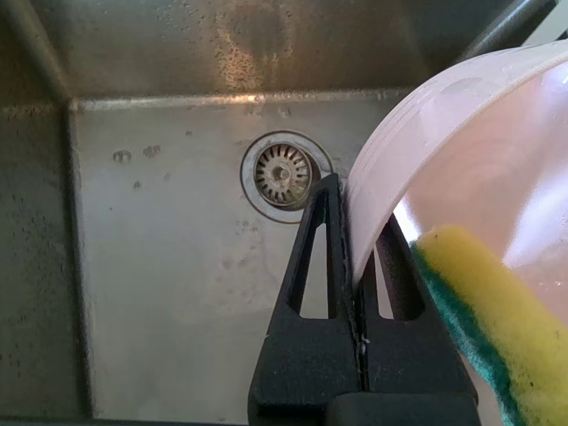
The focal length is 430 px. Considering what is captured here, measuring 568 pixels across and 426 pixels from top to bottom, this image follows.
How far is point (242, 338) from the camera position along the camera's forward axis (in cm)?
47.2

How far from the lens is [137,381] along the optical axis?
434 mm

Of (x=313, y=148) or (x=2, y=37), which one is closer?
(x=2, y=37)

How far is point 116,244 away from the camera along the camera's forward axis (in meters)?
0.462

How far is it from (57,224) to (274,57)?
28.3 centimetres

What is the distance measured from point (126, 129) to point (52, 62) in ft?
0.326

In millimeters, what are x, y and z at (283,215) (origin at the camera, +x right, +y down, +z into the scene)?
(-1, 3, 515)

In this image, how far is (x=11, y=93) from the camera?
1.072 ft

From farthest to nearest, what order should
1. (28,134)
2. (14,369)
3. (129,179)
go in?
(129,179) → (28,134) → (14,369)

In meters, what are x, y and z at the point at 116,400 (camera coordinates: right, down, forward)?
(-0.164, 0.183, 0.423)

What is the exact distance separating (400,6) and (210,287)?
36.2 centimetres

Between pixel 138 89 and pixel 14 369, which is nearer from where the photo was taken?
pixel 14 369

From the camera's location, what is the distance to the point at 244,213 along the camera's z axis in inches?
19.91

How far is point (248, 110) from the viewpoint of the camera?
0.533 metres

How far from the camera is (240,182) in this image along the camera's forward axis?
0.512m

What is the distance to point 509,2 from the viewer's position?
0.457 m

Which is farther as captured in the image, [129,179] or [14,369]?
[129,179]

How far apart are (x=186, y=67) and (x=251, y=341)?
30.9 cm

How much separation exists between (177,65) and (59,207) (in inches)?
7.46

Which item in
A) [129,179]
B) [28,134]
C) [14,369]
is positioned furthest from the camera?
[129,179]

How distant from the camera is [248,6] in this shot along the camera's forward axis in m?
0.402

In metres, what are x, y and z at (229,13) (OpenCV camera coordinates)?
(-0.051, -0.191, 0.407)

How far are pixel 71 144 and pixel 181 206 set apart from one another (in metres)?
0.135
